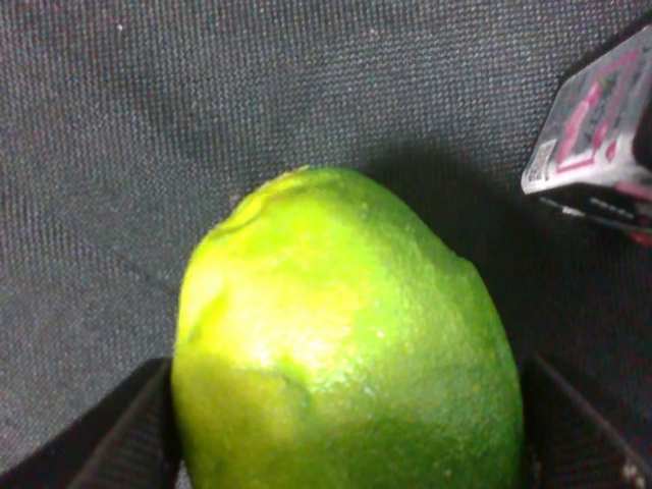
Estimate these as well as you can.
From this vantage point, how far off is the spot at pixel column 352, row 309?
9.0 cm

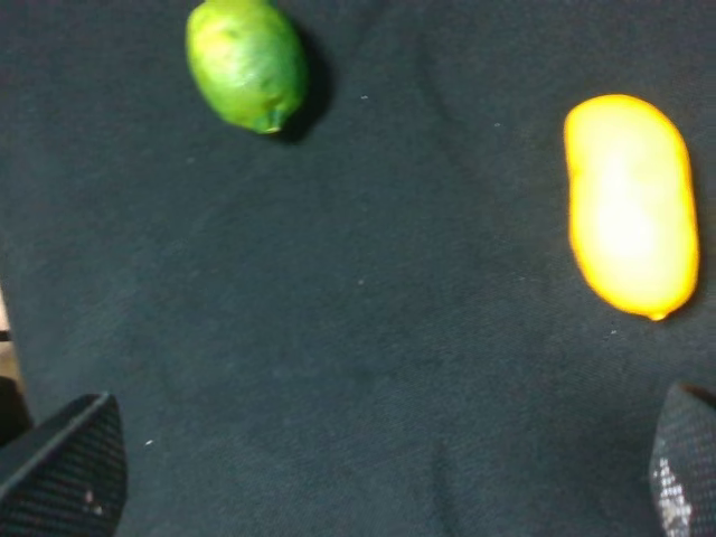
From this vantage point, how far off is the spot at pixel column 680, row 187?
34.2 cm

